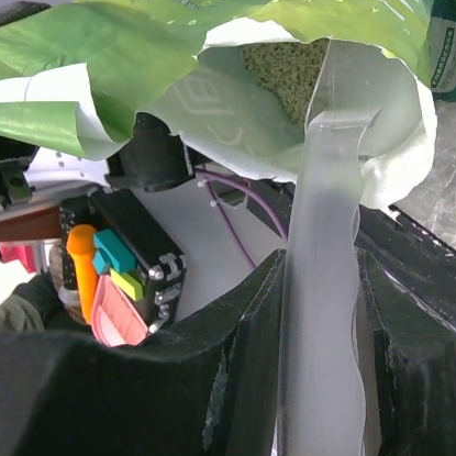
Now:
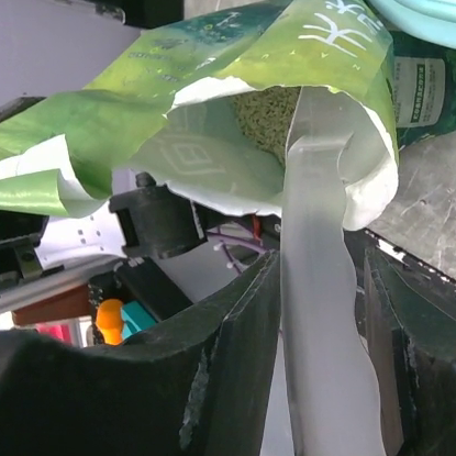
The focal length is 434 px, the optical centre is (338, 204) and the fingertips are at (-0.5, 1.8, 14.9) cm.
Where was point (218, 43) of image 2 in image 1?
out of view
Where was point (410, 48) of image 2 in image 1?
[444, 9]
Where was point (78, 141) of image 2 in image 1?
[96, 70]
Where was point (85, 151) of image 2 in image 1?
[104, 84]
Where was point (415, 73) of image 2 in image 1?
[444, 36]
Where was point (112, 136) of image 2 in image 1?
[136, 72]
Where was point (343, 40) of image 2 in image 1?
out of view
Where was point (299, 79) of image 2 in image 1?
[348, 33]
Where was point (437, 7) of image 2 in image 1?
out of view
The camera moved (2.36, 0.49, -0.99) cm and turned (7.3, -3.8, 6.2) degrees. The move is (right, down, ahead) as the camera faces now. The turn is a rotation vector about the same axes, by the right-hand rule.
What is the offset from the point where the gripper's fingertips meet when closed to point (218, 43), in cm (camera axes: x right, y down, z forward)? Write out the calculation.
Same point in image 1: out of view, so can't triangulate
Depth ≈ 23.9 cm
Right of the camera ≈ -6.7 cm
Down from the camera ≈ -9.0 cm
From the fingertips = (right, down, depth) - fingertips = (-6.7, -9.0, 23.9) - (-0.5, 1.8, 14.9) = (-6.2, -10.8, 9.0) cm
If I closed now, would that point be between the fingertips? no
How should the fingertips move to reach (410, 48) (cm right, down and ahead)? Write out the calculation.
Same point in image 1: (444, 9)
Lens distortion: small
Without the rotation = (444, 9) rotated by (-7.3, 3.8, -6.2) degrees = (451, 58)
Disparity in x = 451 - 410 = 41 px
Pixels from centre = 451 - 338 = 113 px
Depth = (focal length · move right - pixels from centre · move ahead) / disparity = (434 · 2.36 - 113 · (-0.99)) / 41 = (1024.24 - (-111.87)) / 41 = 1136.11 / 41 = 27.7 cm
Right of the camera = (x - centre x) · depth / focal length = (410 - 338) · 27.7 / 434 = 4.6 cm
Down from the camera = (y - centre y) · depth / focal length = (48 - 204) · 27.7 / 434 = -10.0 cm
From the fingertips = (right, down, depth) - fingertips = (4.6, -10.0, 27.7) - (-0.5, 1.8, 14.9) = (5.1, -11.8, 12.8) cm
If I closed now, would that point be between the fingertips? no
